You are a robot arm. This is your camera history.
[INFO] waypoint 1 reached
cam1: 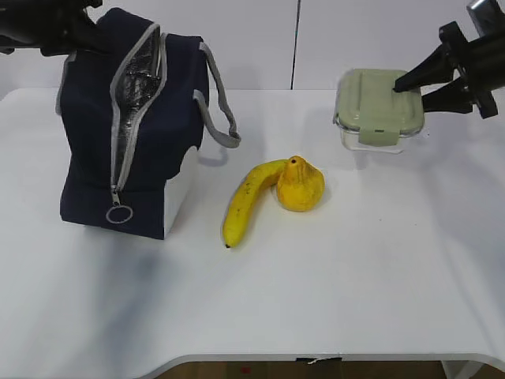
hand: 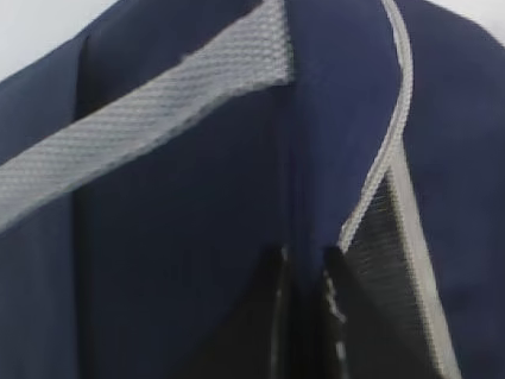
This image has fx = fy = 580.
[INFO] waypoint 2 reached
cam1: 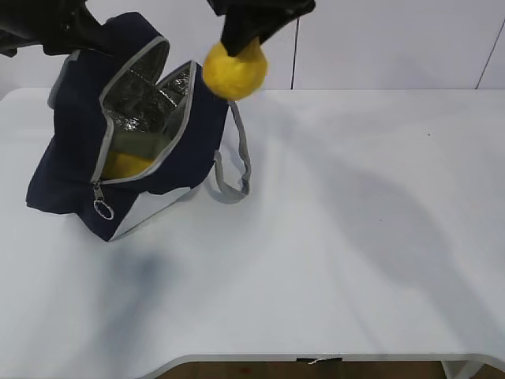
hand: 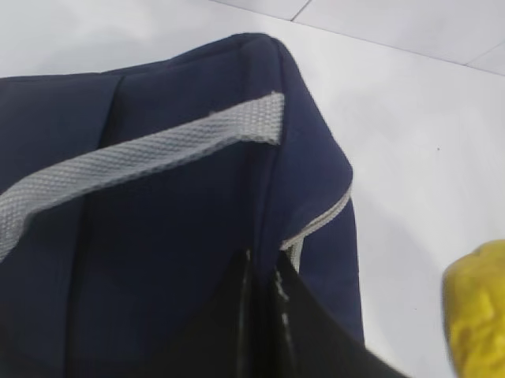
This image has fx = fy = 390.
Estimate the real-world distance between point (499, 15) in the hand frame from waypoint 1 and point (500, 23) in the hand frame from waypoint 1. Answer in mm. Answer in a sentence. The segment joining point (499, 15) in the hand frame from waypoint 1 and point (500, 23) in the hand frame from waypoint 1 has a length of 11 millimetres.
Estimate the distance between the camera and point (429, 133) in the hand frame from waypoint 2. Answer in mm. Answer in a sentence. Point (429, 133) in the hand frame from waypoint 2 sits 591 millimetres from the camera.
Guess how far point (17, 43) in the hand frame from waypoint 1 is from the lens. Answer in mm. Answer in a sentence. In camera coordinates, point (17, 43) in the hand frame from waypoint 1 has a depth of 334 millimetres.
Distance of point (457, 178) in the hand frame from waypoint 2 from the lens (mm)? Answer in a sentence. Point (457, 178) in the hand frame from waypoint 2 sits 591 millimetres from the camera.
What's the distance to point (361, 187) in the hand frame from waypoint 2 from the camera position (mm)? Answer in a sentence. By my estimate, point (361, 187) in the hand frame from waypoint 2 is 475 millimetres from the camera.
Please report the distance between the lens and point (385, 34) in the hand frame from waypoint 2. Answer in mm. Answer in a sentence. The photo places point (385, 34) in the hand frame from waypoint 2 at a depth of 578 millimetres.
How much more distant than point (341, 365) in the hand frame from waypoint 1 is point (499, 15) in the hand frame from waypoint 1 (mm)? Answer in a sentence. From the viewpoint, point (499, 15) in the hand frame from waypoint 1 is farther than point (341, 365) in the hand frame from waypoint 1 by approximately 455 millimetres.
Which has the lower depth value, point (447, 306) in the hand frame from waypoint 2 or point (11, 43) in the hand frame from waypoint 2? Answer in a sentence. Comparing point (447, 306) in the hand frame from waypoint 2 with point (11, 43) in the hand frame from waypoint 2, the nearer to the camera is point (11, 43) in the hand frame from waypoint 2.
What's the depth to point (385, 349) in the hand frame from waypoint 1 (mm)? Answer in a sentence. From where the picture was taken, point (385, 349) in the hand frame from waypoint 1 is about 81 millimetres away.
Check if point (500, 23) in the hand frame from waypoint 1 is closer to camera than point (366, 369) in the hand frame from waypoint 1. No
